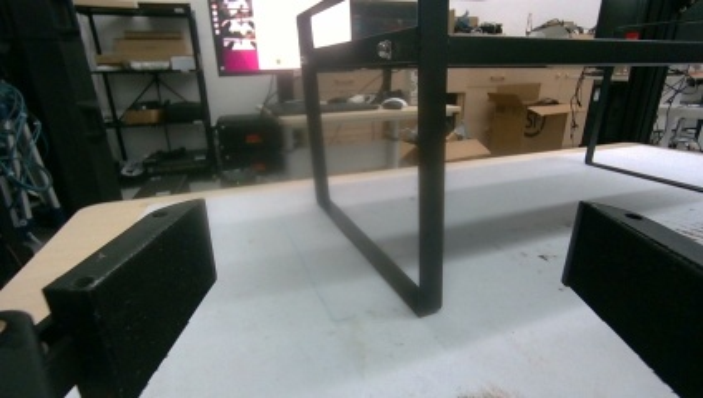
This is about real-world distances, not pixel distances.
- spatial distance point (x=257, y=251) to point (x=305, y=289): 6.7 cm
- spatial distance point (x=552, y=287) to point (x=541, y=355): 6.7 cm
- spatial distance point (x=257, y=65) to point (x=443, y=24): 155.8 cm
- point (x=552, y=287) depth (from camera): 23.3 cm
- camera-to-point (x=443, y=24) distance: 15.2 cm
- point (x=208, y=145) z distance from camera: 271.2 cm
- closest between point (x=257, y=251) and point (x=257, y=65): point (x=257, y=251)
